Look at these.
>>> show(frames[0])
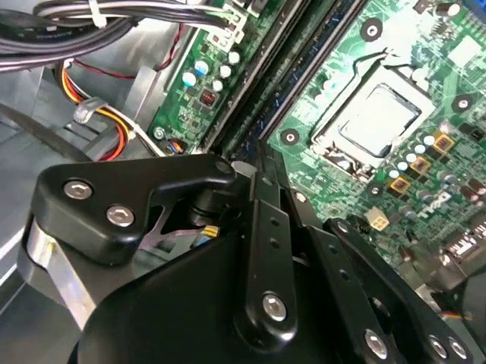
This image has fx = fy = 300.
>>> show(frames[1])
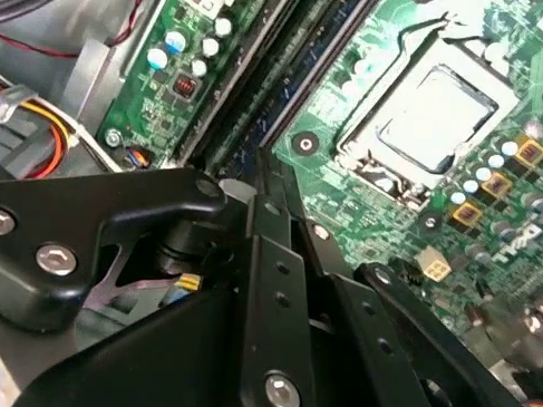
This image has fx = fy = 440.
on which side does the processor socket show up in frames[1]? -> Right.
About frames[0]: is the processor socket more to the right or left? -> Right.
